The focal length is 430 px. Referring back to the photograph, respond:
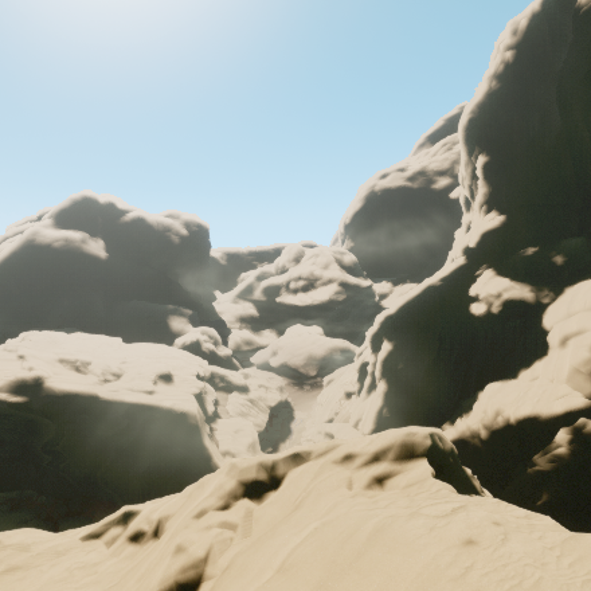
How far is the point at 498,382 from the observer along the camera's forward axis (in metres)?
31.6

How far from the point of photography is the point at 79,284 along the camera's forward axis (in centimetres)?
6877

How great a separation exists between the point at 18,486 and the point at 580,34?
190ft

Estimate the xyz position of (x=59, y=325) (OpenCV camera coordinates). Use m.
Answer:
(-35.78, 4.67, 61.03)

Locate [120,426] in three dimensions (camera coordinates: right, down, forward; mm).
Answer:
(-15781, 11775, 36525)

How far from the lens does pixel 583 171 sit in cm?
3777

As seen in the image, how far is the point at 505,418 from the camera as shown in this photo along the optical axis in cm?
2861

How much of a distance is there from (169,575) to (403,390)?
29858mm

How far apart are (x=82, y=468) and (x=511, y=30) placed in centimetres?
5134

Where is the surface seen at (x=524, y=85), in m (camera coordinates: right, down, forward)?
(18.40, -17.12, 38.18)

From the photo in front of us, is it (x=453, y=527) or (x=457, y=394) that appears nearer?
(x=453, y=527)

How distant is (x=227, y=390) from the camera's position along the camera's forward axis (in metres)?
54.6

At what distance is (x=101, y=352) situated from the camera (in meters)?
47.1

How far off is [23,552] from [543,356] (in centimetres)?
3130

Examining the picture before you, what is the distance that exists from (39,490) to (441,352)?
3675 cm

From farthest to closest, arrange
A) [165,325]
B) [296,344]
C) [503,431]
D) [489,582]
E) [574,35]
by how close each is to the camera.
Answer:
[296,344]
[165,325]
[574,35]
[503,431]
[489,582]

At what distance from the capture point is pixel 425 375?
120 feet

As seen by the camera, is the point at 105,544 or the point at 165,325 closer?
the point at 105,544

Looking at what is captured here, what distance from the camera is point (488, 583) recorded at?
22.5ft

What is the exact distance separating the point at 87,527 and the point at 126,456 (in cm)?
2352

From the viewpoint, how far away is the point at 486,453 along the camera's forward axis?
1187 inches

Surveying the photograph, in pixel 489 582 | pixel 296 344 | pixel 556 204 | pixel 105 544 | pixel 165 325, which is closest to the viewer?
pixel 489 582

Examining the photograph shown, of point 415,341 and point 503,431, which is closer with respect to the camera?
point 503,431
